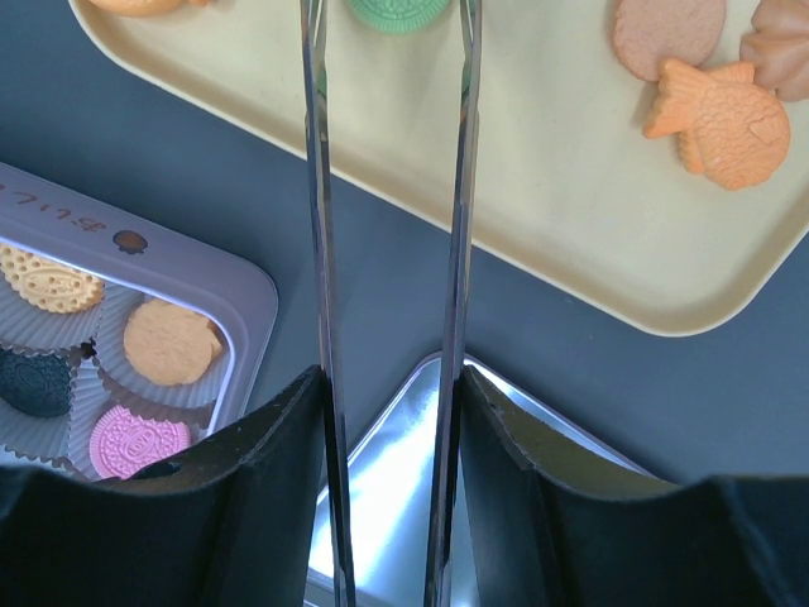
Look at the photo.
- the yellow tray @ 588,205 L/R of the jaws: Right.
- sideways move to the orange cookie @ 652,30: 10 centimeters to the right.
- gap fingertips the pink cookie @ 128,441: 16 centimeters.
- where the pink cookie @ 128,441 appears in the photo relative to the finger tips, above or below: Below.
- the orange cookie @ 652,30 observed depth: 18 centimeters.
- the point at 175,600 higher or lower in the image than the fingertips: Lower.
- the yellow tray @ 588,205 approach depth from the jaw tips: 9 centimeters.
